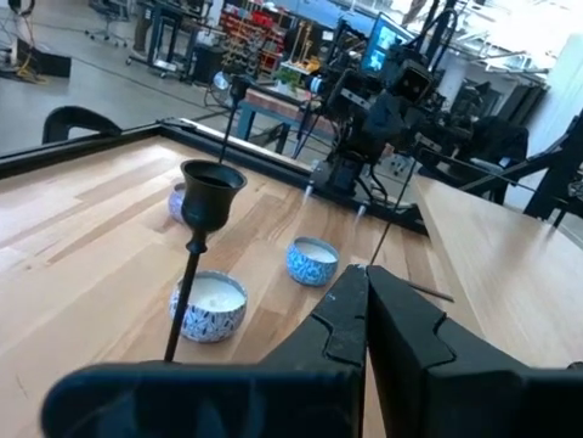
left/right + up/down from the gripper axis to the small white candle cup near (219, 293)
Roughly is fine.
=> It's 11 cm left and 12 cm down.
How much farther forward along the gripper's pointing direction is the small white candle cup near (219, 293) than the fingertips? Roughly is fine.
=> Around 21 cm forward.
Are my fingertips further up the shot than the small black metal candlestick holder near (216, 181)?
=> No.
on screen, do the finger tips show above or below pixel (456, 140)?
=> In the image, the finger tips are below pixel (456, 140).
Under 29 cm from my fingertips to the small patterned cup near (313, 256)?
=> no
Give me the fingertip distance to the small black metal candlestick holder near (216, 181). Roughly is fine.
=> Estimated at 12 cm.
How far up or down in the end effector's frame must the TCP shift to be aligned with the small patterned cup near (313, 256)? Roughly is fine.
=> The gripper should go 15 cm down.
